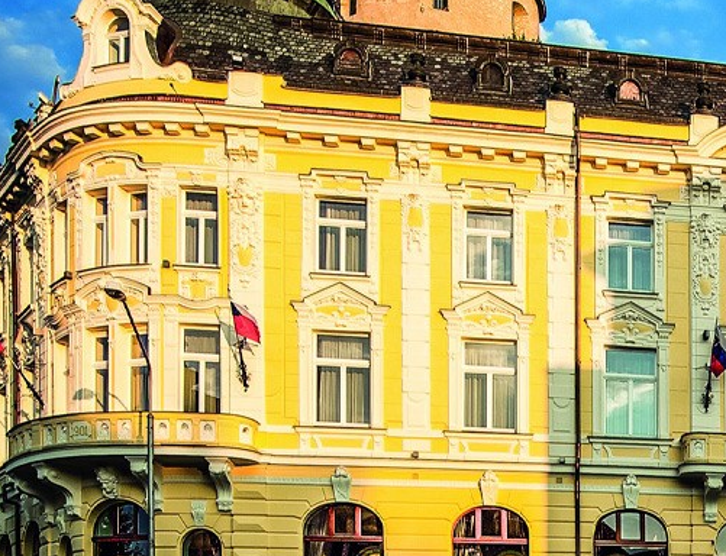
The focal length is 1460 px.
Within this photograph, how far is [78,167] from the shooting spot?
39243 mm

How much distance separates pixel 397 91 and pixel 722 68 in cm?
1041

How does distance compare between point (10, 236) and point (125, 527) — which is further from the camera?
point (10, 236)

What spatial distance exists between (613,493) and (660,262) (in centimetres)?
649

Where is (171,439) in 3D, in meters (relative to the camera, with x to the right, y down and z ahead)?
(-4.70, 3.97, 36.12)

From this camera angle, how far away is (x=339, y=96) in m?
39.2

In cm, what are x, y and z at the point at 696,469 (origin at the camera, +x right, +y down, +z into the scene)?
(887, 511, 3872)

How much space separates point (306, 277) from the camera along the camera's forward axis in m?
38.5

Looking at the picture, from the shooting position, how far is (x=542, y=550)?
127 ft

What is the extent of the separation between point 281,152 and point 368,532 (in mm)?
10197

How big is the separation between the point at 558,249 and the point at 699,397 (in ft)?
18.5

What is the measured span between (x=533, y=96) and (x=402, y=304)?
767cm

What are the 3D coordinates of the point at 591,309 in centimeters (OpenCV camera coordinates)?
(628, 86, 3992)

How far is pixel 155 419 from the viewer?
1427 inches

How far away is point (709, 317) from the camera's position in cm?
4028

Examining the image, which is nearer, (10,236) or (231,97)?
(231,97)

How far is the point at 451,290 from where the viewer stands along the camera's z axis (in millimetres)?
39177

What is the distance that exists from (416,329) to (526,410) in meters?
3.71

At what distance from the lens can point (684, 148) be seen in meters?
40.4

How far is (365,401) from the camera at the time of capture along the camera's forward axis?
38.7 metres
